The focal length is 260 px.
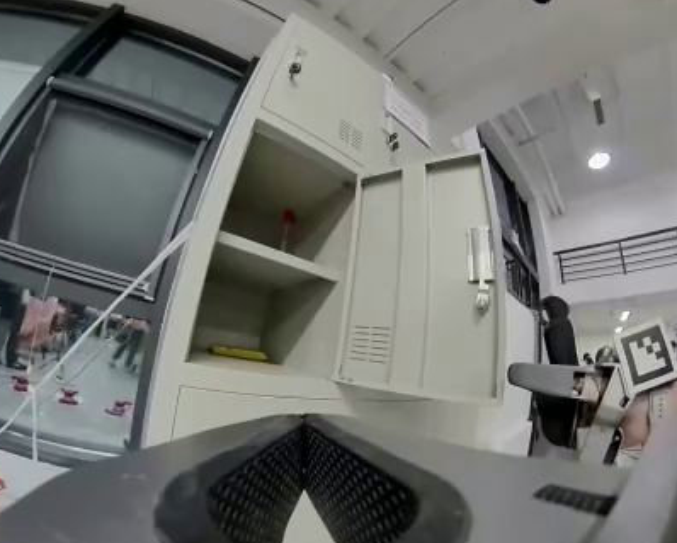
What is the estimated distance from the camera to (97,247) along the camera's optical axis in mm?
792

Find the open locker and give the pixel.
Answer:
(267,281)

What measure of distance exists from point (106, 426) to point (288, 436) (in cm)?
161.9

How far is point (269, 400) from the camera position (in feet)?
1.110

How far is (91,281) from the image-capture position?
67.0 cm

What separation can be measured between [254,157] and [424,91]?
1.913 meters

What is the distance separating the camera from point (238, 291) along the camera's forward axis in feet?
2.441

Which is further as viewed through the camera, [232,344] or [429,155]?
[429,155]

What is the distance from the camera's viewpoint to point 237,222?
73.4cm

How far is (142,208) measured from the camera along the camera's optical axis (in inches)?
36.39

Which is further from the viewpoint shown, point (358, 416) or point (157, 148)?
point (157, 148)

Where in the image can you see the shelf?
(305,368)

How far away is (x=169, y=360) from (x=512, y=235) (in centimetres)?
475.0

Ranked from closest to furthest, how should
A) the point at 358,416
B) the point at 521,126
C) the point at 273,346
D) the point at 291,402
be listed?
the point at 291,402
the point at 358,416
the point at 273,346
the point at 521,126

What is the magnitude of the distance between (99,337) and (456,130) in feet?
8.783

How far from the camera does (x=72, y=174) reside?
74.6 cm

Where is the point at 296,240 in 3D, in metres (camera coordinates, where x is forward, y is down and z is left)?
(0.741, -0.091, 0.121)

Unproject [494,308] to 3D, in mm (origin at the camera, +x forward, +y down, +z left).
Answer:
(345, 51, -224)

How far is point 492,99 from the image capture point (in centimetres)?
147.4
